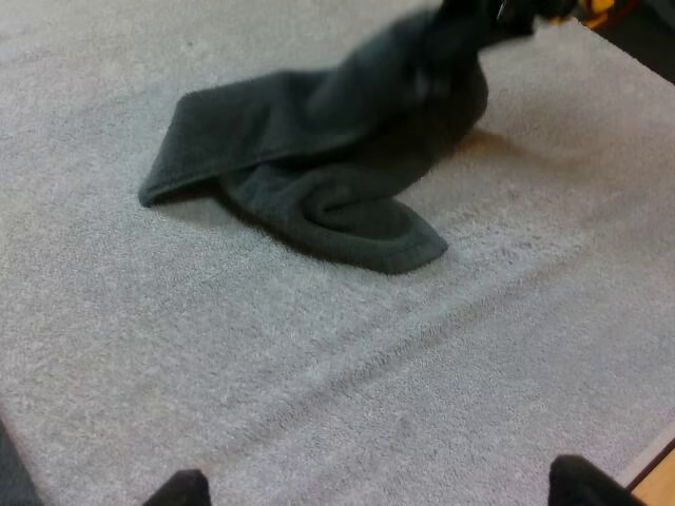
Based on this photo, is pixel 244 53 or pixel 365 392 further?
pixel 244 53

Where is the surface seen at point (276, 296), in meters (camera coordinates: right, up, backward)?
(-0.046, -0.020, -0.394)

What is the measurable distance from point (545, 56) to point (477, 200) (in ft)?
0.71

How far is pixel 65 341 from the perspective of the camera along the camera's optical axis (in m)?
0.36

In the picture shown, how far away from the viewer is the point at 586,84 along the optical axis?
1.912ft

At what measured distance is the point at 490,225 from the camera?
458 millimetres

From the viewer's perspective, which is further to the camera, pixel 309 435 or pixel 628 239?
pixel 628 239

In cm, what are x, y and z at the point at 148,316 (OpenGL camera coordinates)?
(-11.7, -3.0, -37.3)

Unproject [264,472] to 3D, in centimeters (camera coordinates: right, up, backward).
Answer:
(-4.4, -10.6, -32.7)

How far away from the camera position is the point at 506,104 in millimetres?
548

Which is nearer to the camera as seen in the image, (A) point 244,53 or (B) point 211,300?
(B) point 211,300

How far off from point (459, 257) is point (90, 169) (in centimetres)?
25.6

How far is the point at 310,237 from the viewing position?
42.1 cm

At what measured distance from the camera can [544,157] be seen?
512mm

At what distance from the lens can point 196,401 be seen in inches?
13.63

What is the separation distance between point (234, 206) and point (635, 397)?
28.0cm

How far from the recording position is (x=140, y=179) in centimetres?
43.6

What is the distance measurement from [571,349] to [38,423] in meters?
0.30

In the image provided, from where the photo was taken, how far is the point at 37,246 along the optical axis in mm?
392

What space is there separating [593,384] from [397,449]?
13.1 centimetres

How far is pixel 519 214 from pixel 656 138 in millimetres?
172
